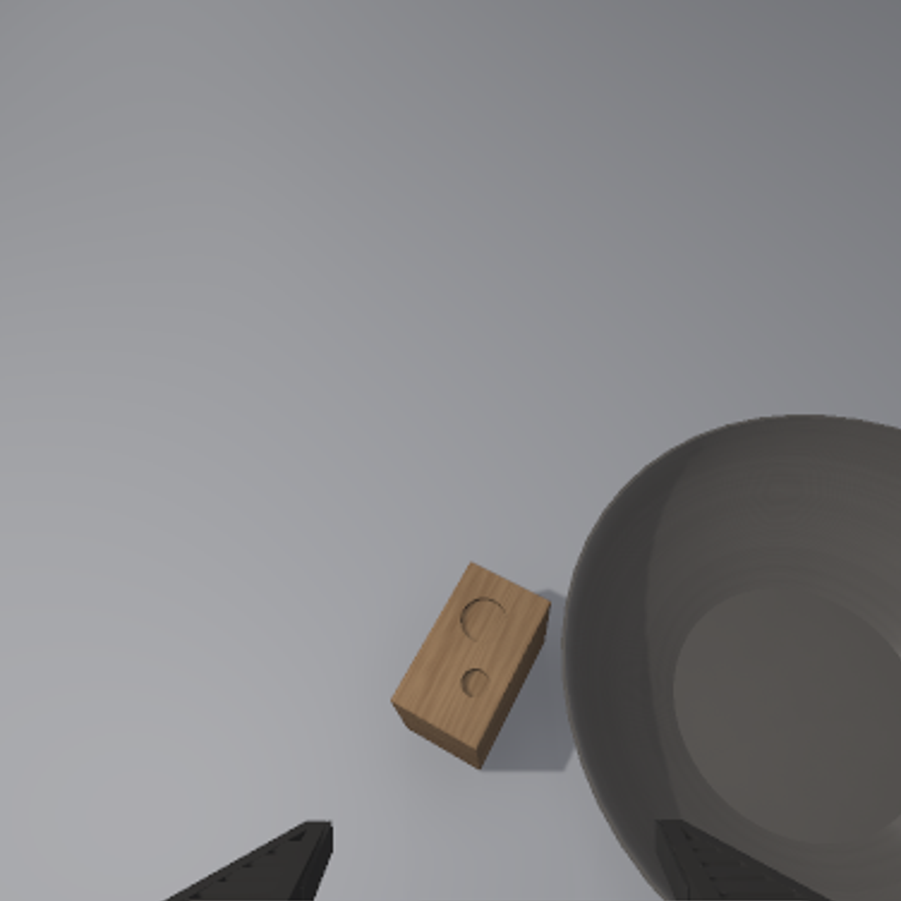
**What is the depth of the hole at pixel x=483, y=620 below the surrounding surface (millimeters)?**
3

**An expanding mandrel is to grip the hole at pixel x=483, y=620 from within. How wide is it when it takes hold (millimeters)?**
18

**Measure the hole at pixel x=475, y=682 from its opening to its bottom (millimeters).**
4

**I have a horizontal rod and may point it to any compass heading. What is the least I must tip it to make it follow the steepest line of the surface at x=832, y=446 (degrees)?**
69

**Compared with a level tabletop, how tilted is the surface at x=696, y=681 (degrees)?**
0

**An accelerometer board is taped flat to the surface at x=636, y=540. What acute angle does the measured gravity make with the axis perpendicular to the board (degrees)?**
54

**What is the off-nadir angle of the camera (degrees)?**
30

